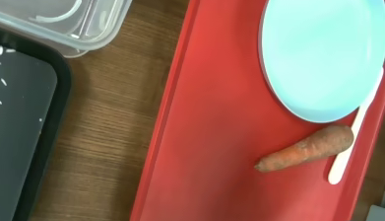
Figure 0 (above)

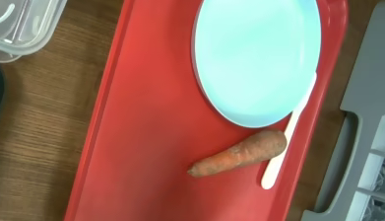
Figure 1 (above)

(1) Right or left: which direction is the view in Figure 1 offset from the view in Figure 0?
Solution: right
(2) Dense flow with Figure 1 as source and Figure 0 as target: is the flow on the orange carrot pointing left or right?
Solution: right
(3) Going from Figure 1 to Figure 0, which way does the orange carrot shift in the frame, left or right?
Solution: right
